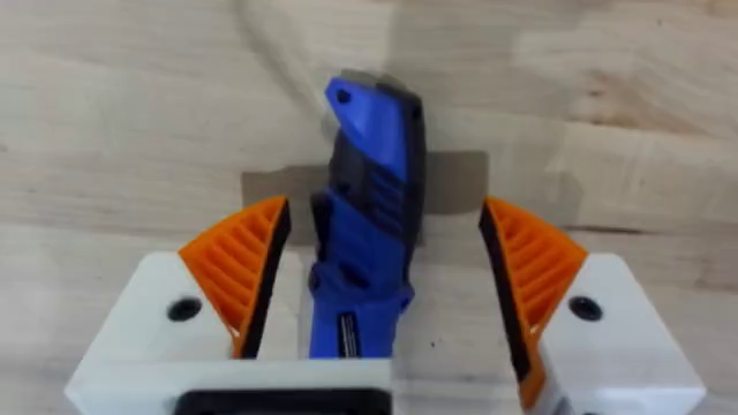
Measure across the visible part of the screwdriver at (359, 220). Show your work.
Actual span ≈ 5.4 cm
Edge pixels: (314, 215), (419, 227)
Span in the image = √((419 − 314)² + (227 − 215)²) = 106 px
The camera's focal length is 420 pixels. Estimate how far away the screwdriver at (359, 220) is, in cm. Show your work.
Distance = focal length × actual span / span in the image = 420 × 5.4 / 106 = 21.4 cm
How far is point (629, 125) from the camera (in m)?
0.232
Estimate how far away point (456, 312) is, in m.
0.267
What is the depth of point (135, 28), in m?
0.207
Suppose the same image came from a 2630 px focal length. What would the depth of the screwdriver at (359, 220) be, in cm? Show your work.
Distance = focal length × actual span / span in the image = 2630 × 5.4 / 106 = 134.0 cm
